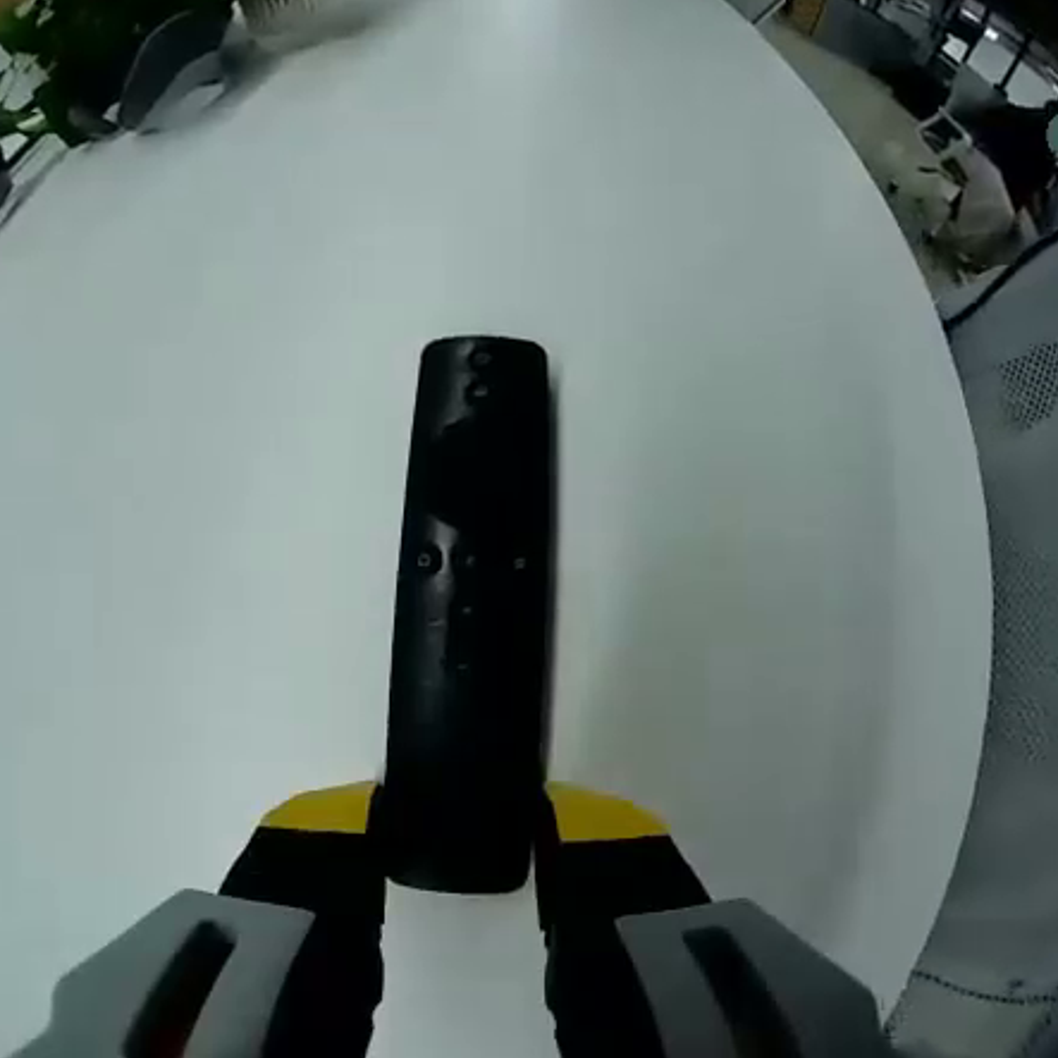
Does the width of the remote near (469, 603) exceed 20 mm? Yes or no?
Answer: Yes
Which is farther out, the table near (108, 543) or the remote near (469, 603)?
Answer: The table is deeper.
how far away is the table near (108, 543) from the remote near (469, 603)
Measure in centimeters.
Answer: Around 13.1 cm, point to point.
